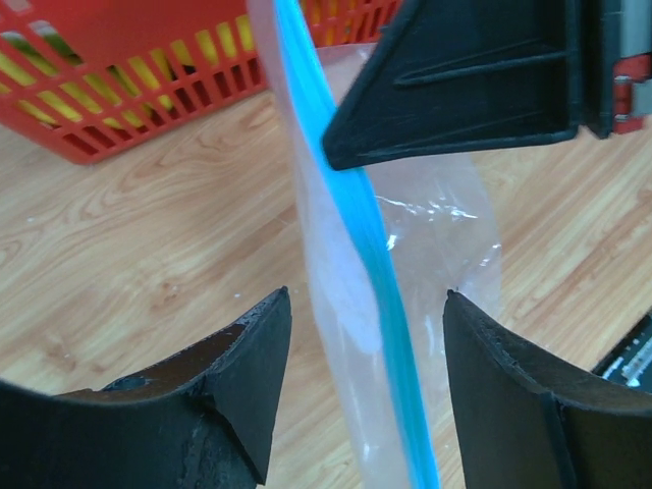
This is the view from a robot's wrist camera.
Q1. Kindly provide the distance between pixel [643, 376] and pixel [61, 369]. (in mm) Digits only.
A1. 470

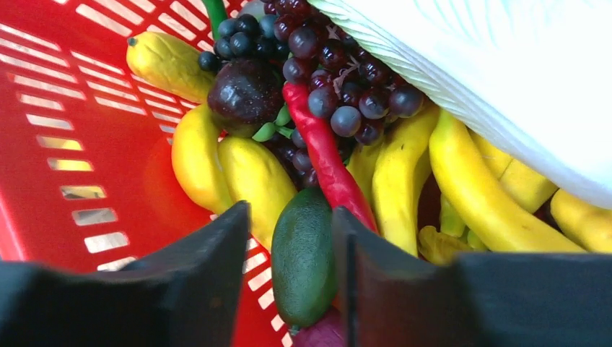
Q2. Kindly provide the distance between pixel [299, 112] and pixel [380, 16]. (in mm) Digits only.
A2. 99

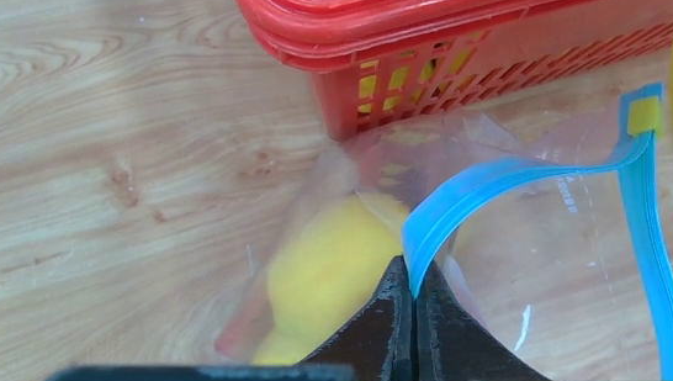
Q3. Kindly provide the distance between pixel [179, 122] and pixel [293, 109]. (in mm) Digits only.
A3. 77

